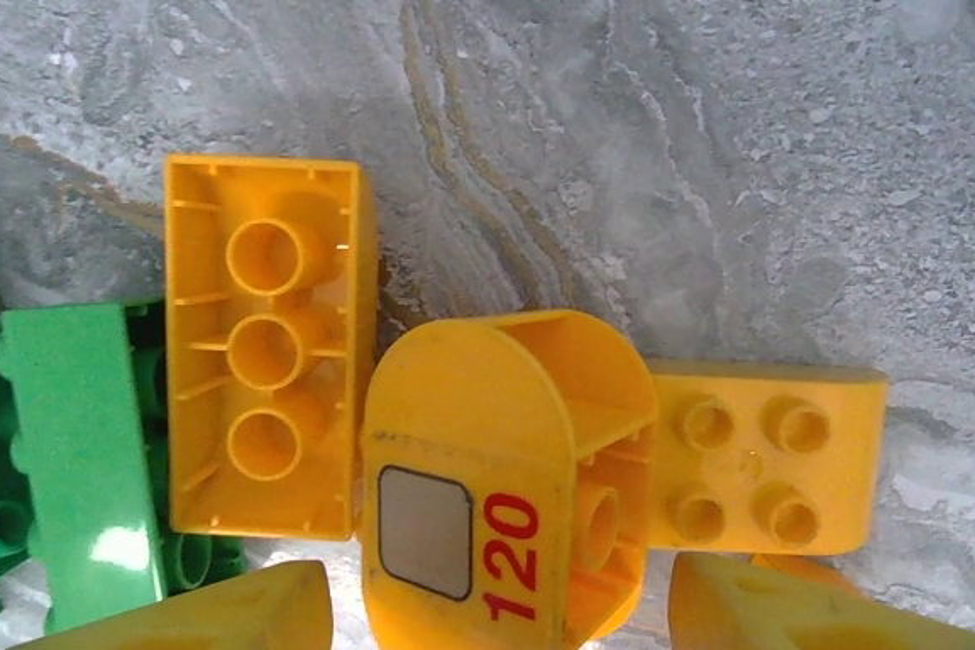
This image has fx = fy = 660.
Q1. Relative to the orange lego seen at <273, 261>, is the orange-yellow lego seen at <510, 424> up or down in the image?
A1. down

Q2. Relative to the orange lego seen at <273, 261>, tell me if the orange-yellow lego seen at <510, 424> is right or left in the image.
A2. right

